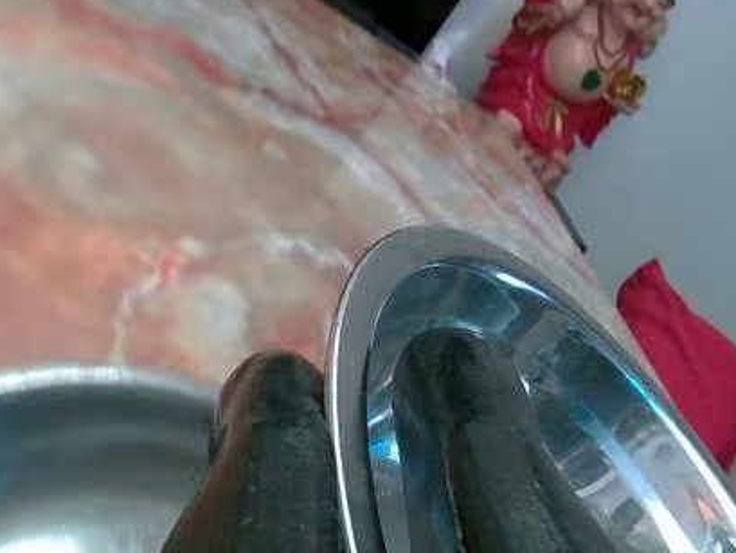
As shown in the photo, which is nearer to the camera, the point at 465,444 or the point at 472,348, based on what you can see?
the point at 465,444

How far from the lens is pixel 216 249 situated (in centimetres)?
32.5

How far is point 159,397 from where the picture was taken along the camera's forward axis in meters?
0.19

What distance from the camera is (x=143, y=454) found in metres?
0.19

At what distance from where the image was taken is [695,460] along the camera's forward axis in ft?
0.62

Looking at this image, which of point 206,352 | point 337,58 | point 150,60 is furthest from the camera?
point 337,58

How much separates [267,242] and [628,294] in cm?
81.5

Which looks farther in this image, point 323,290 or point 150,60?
point 150,60

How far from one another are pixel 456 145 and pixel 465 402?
2.137 ft

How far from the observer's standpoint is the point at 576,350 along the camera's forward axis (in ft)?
0.60

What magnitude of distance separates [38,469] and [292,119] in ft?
1.21

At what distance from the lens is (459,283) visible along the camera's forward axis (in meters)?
0.16

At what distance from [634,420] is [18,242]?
20.6 centimetres

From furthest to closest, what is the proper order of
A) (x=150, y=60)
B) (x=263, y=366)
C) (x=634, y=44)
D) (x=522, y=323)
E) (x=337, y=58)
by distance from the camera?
(x=634, y=44) → (x=337, y=58) → (x=150, y=60) → (x=522, y=323) → (x=263, y=366)

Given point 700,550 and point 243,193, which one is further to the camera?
point 243,193

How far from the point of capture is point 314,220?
40.7cm

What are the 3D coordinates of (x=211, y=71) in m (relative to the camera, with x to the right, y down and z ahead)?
(-0.102, -0.132, 0.480)

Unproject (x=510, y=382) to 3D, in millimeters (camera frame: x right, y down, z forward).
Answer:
(17, 13, 90)

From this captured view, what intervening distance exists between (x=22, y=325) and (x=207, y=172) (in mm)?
165

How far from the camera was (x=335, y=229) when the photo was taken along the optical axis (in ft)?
1.36

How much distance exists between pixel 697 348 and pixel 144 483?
963 mm

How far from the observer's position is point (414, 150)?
0.62m

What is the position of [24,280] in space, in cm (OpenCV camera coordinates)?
(-11.6, 0.1, 24.1)
